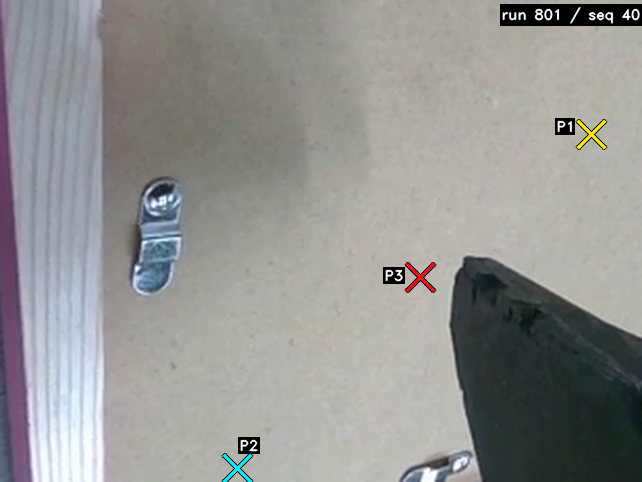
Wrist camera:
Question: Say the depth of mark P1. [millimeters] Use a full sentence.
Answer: The distance from the camera to mark P1 comes out to 218 mm.

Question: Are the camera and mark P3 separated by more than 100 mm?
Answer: Yes

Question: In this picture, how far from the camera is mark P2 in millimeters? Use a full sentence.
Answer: Looking through the camera, mark P2 is about 221 mm away.

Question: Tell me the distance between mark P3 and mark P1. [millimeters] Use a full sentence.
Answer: As the crow flies, mark P3 to mark P1 is 53 mm.

